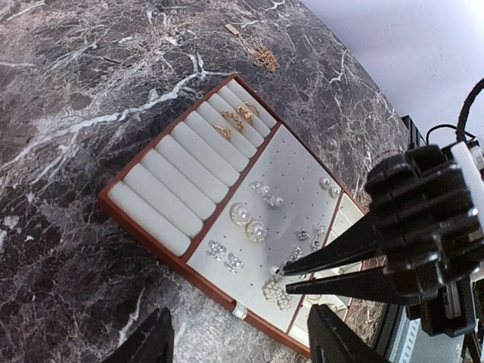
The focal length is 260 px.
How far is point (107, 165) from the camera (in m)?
0.159
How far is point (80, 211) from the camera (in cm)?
14.0
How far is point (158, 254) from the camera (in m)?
0.143
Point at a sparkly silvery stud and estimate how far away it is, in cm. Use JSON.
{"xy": [239, 212], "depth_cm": 16.7}
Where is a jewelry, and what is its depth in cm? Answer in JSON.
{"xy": [228, 115], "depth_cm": 19.5}
